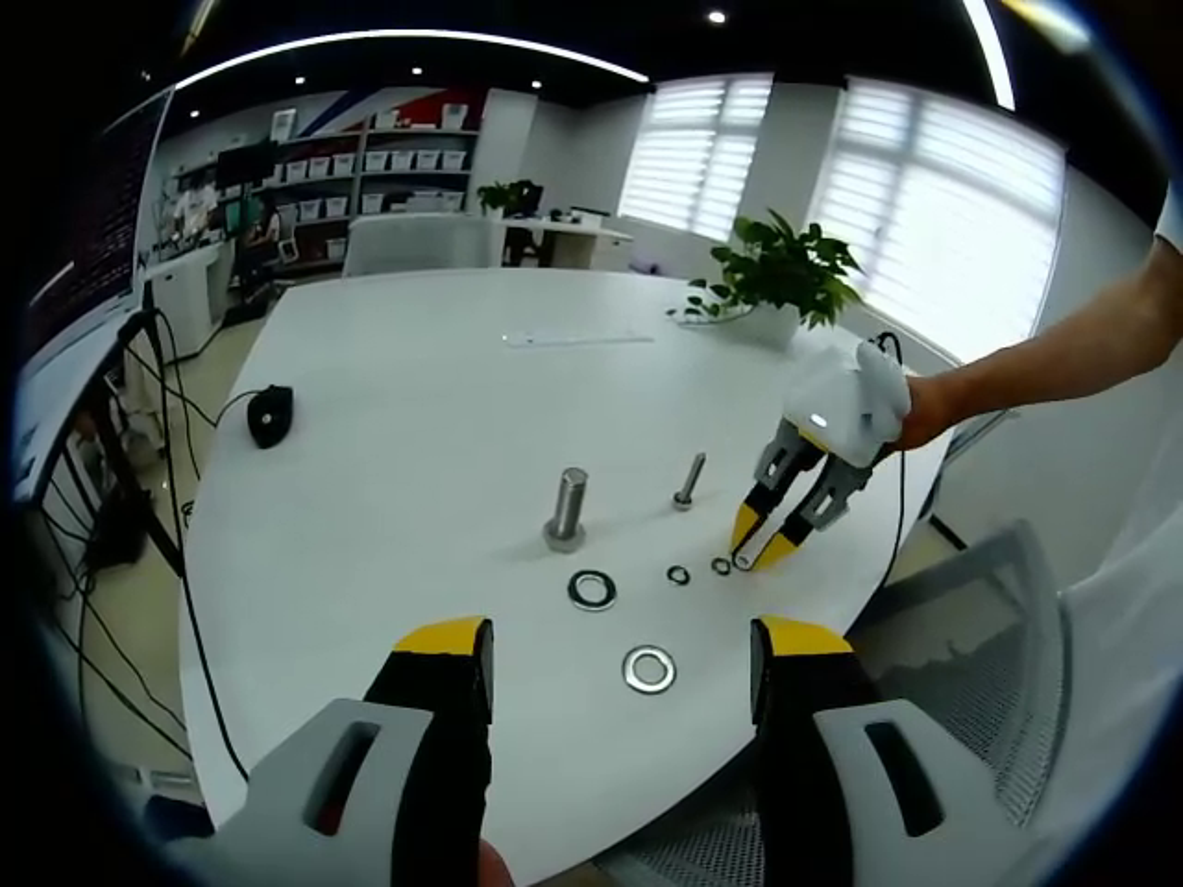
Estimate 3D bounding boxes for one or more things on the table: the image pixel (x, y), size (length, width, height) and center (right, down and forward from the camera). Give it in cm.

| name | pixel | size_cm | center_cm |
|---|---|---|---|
| large metal bolt | [564, 533] | [2.7, 1.6, 6.7] | [-1.8, 5.2, 28.8] |

